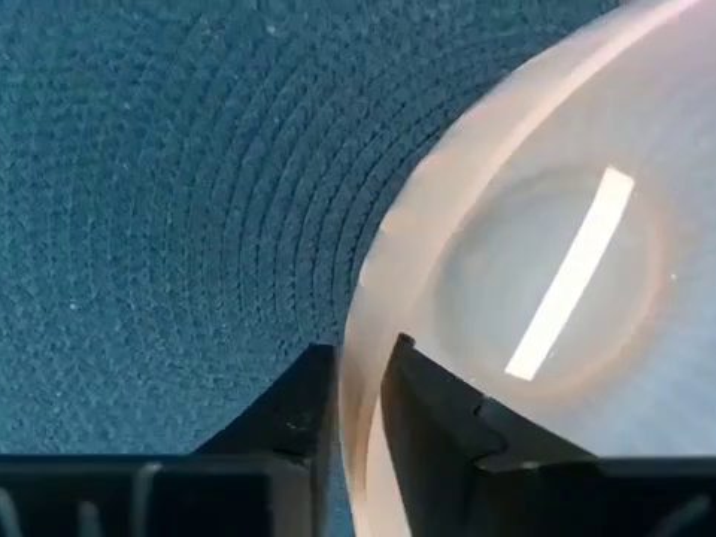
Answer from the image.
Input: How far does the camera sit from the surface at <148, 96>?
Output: Approximately 11.6 centimeters
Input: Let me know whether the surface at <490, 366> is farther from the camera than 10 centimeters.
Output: Yes
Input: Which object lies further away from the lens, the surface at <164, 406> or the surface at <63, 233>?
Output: The surface at <164, 406>
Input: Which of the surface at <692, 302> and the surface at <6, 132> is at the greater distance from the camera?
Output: The surface at <692, 302>
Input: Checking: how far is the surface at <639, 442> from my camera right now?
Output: Approximately 18.0 centimeters
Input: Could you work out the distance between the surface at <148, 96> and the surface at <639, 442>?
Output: Approximately 19.6 centimeters
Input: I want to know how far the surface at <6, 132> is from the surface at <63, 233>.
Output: Approximately 2.8 centimeters
